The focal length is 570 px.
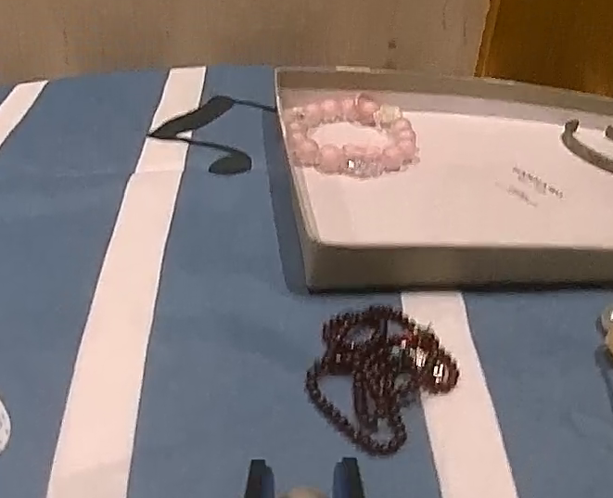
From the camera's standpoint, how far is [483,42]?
0.490 m

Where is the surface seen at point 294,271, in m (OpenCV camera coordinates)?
(-0.005, 0.010, 0.254)

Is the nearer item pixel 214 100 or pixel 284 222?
pixel 284 222

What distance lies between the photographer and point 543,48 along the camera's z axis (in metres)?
0.481

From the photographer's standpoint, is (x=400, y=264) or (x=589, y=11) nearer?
(x=400, y=264)

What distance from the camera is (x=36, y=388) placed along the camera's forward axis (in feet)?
0.641

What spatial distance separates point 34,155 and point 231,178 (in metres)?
0.134

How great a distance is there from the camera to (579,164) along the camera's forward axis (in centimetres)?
36.2

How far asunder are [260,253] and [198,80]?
21.6 cm

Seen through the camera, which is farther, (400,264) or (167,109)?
(167,109)

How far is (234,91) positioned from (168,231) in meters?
0.173

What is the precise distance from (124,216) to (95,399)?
113 millimetres

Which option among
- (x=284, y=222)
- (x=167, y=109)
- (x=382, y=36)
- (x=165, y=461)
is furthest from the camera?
(x=382, y=36)

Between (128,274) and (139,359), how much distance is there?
2.03 inches

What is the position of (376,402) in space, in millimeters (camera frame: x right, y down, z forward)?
(26, 55, 199)

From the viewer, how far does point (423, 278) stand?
0.243m

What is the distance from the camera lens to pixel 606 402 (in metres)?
0.206

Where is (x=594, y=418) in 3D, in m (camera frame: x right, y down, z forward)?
(0.116, 0.064, 0.200)

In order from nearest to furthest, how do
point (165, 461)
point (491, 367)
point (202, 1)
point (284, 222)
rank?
point (165, 461)
point (491, 367)
point (284, 222)
point (202, 1)

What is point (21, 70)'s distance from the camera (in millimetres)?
464

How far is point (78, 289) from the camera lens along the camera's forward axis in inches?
9.35

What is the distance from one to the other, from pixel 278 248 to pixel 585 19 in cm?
40.2

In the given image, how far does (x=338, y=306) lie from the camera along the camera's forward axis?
23.8cm
